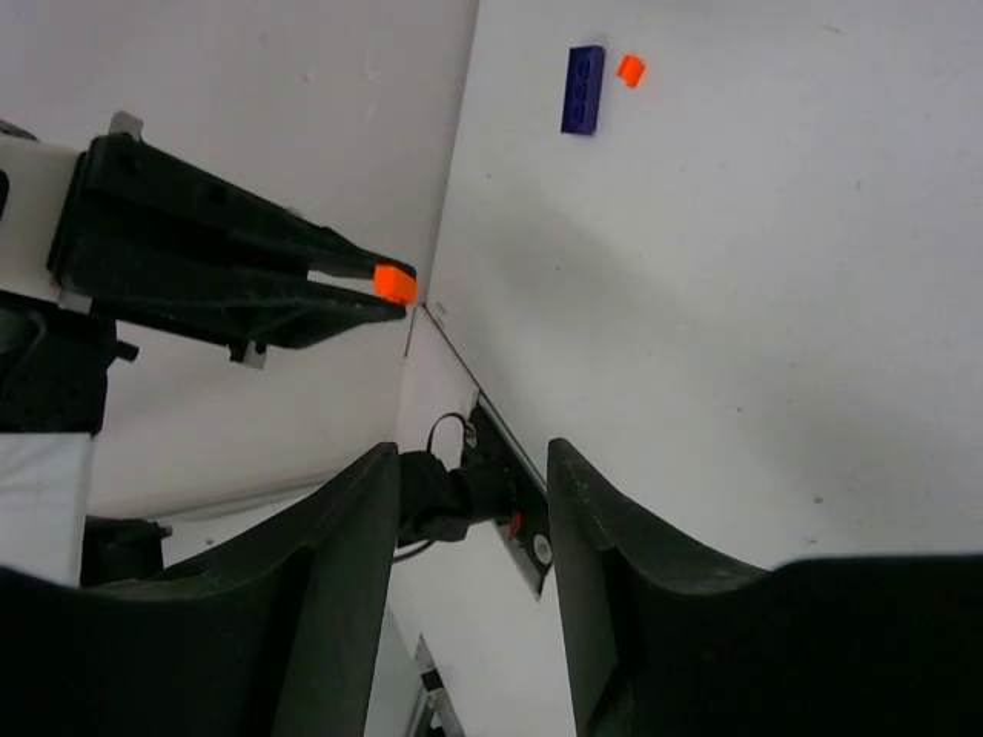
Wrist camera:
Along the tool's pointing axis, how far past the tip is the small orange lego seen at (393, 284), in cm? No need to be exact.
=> 9 centimeters.
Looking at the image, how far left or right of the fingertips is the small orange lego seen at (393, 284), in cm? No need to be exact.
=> 3 centimeters left.
